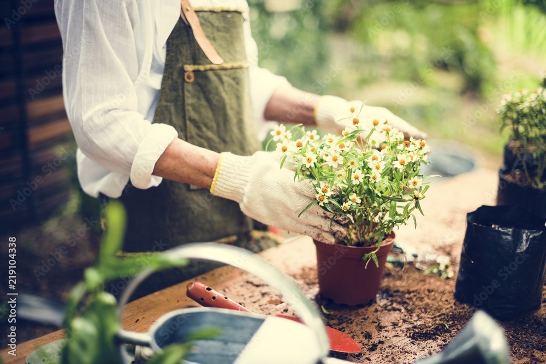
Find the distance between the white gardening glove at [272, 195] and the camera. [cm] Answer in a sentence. The white gardening glove at [272, 195] has a depth from the camera of 102.7 cm.
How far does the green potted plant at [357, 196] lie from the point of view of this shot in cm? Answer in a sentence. The distance between the lens and the green potted plant at [357, 196] is 97.8 cm.
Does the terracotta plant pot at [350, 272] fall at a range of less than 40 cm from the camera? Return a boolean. false
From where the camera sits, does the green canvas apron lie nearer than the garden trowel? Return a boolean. false
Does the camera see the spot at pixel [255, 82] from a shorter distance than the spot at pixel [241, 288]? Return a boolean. false
